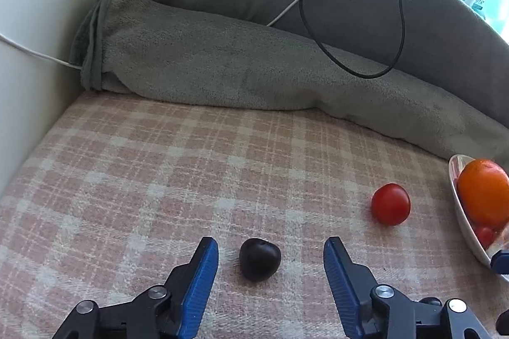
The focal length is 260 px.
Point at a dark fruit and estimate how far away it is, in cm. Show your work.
Position in the image: (258, 256)
Edges: (239, 259), (280, 259)
Size in the image = 280 - 239 = 41 px
Physical size ≈ 2.3 cm
Distance = focal length × physical size / size in the image = 260 × 2.3 / 41 = 14.6 cm
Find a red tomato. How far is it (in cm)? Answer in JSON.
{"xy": [391, 203], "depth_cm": 18.0}
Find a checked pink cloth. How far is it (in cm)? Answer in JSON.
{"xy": [117, 195], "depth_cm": 15.0}
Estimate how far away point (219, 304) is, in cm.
12.4
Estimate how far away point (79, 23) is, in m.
0.173
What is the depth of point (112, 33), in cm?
18.3
